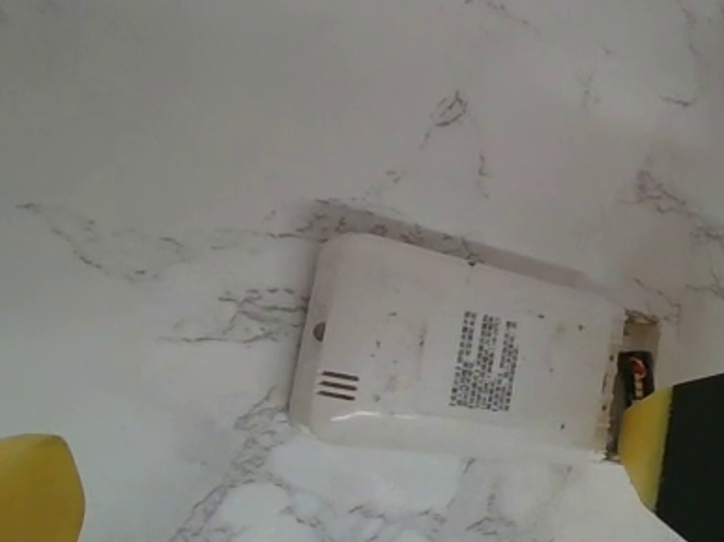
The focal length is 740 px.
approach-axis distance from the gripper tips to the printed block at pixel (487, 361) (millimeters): 92
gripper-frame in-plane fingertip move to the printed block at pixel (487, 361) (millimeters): right by 10; down by 52
